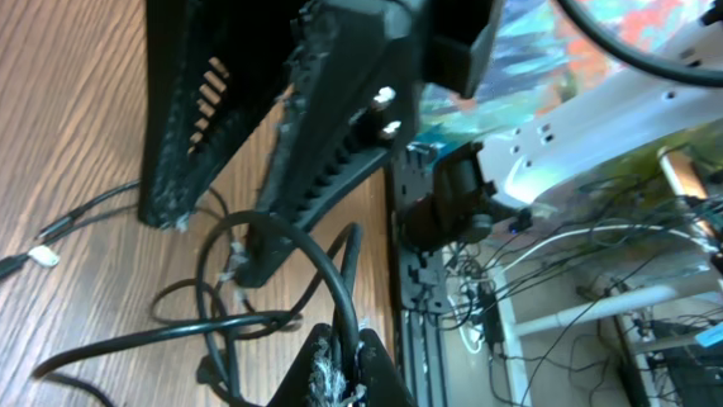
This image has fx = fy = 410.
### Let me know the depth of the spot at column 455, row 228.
approx. 41.9 cm

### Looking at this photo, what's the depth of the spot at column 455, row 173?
approx. 41.2 cm

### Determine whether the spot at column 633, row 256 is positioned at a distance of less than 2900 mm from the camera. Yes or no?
yes

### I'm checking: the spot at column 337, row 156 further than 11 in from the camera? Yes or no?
no

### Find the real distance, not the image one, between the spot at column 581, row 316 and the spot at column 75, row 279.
approx. 165.2 cm

